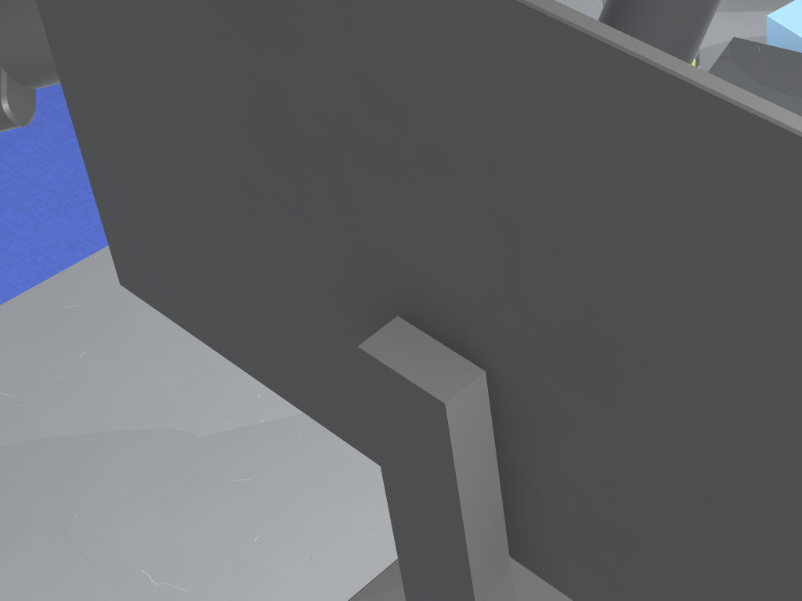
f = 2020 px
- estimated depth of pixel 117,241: 111 cm
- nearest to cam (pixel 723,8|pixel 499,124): Pixel 499,124
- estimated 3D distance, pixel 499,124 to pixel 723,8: 79 cm
